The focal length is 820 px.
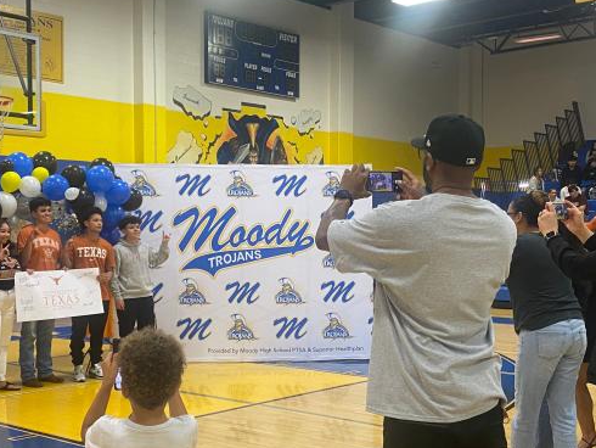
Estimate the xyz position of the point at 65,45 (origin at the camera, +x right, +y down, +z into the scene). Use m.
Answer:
(-3.50, -2.67, 12.54)

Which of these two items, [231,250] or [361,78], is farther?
[361,78]

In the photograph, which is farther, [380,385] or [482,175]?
[482,175]

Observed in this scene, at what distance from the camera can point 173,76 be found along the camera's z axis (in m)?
14.0

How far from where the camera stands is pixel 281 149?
16.0m

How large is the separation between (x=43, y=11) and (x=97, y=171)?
507 centimetres

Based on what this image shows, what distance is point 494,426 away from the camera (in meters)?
2.35

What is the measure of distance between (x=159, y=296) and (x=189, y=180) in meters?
1.29

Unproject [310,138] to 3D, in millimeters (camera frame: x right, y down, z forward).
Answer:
(255, -1710, 16647)

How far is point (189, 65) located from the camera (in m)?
14.3

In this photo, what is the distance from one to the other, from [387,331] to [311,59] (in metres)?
14.9

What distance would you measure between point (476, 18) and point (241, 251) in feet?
39.1

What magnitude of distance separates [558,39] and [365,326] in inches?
531

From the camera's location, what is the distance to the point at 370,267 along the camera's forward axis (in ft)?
7.66

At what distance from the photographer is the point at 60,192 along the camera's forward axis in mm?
7923

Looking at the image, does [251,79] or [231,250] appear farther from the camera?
[251,79]

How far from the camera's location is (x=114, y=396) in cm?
726

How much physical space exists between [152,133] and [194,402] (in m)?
7.50

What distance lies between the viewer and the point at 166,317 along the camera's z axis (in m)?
8.89

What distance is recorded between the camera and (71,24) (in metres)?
12.6

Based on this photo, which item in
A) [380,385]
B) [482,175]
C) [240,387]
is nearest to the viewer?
[380,385]

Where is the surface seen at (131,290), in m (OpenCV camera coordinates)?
(-1.60, 0.64, 7.91)

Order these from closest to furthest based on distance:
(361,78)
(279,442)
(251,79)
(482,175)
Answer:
1. (279,442)
2. (251,79)
3. (361,78)
4. (482,175)
